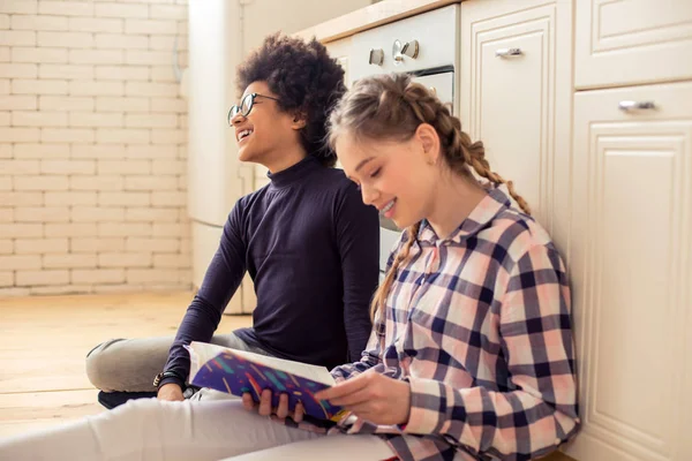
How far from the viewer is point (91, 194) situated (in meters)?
4.35

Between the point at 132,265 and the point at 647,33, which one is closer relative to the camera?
the point at 647,33

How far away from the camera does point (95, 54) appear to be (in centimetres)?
430

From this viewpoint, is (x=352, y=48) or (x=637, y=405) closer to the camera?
(x=637, y=405)

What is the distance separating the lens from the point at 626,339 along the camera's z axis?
151 centimetres

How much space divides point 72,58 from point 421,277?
3.25 meters

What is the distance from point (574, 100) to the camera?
5.40 ft

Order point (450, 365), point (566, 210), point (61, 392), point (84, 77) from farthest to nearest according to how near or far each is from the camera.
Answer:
point (84, 77) → point (61, 392) → point (566, 210) → point (450, 365)

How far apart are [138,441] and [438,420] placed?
0.47 metres

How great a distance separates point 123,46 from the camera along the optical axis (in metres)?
4.32

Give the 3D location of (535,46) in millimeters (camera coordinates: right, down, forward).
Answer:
(376, -364, 1770)

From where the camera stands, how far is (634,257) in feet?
4.86

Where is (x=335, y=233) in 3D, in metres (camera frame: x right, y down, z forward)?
(-0.02, 0.01, 1.93)

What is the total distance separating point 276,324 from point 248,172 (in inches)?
74.3

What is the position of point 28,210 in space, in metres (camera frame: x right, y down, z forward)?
(-1.52, -0.10, 4.29)

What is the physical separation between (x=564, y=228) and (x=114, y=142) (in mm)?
3116

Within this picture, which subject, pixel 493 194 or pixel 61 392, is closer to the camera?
pixel 493 194

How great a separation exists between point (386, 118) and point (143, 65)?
316 centimetres

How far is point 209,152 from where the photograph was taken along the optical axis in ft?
13.0

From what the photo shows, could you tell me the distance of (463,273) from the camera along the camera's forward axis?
4.58 ft

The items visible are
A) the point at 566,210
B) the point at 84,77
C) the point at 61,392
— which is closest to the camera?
the point at 566,210

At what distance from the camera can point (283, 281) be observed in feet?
6.46

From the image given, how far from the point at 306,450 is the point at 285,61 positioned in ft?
3.33
